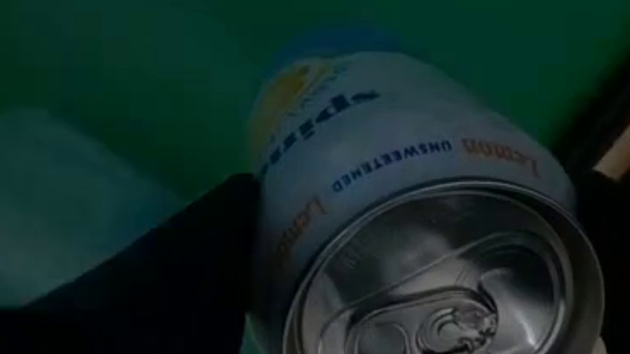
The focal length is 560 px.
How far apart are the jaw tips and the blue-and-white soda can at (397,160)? The fingertips are 2.3 centimeters from the blue-and-white soda can at (397,160).
